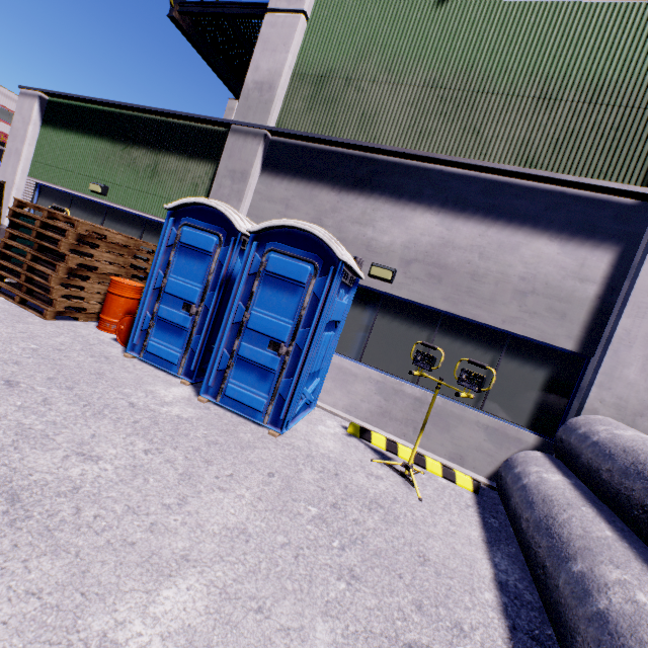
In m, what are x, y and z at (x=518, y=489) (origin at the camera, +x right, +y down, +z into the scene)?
(2.44, 2.07, 4.06)

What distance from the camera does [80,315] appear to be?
6.54 m

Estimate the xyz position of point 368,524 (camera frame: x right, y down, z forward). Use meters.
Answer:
(0.45, 2.07, 3.34)

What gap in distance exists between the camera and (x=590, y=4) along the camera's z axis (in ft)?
17.4

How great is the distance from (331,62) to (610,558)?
8.68 meters

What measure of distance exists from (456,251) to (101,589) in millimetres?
6102

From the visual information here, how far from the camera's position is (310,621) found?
7.07 feet

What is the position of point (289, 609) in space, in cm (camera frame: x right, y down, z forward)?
(-24, 192, 219)

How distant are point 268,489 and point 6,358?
3806mm

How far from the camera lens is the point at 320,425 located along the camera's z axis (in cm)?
550

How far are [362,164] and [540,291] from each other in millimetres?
4002

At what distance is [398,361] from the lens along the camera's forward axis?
20.4 ft

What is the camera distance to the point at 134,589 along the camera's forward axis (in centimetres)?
198

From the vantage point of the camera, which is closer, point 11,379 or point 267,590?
point 267,590

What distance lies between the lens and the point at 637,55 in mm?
5082

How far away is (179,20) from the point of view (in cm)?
841

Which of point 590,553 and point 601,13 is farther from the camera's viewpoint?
point 601,13

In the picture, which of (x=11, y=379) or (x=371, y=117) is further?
(x=371, y=117)

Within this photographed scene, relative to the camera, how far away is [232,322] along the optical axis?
15.9 feet

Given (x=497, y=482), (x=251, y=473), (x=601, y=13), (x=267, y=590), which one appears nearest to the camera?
(x=267, y=590)

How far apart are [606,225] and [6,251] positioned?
10.9 m

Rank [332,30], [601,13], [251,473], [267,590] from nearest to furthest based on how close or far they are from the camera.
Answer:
[267,590] < [251,473] < [601,13] < [332,30]

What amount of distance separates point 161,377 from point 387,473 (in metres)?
3.81
